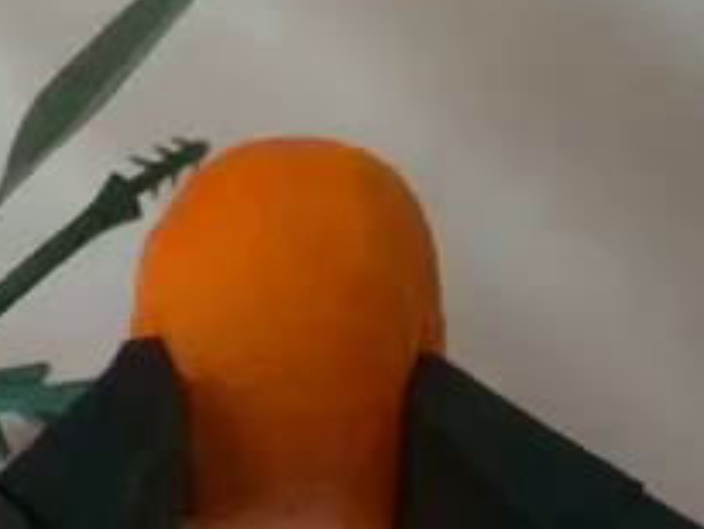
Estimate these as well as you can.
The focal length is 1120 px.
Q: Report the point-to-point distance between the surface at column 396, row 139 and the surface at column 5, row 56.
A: 7.8 centimetres
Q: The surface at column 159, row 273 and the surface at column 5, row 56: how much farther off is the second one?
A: 9.6 centimetres
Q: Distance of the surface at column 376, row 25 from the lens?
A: 18.2 centimetres
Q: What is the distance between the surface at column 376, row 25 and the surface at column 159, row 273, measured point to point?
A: 8.9 centimetres
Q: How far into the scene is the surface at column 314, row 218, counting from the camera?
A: 10.2 centimetres
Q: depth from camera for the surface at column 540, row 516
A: 7.5 centimetres
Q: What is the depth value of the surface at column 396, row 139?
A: 17.7 centimetres
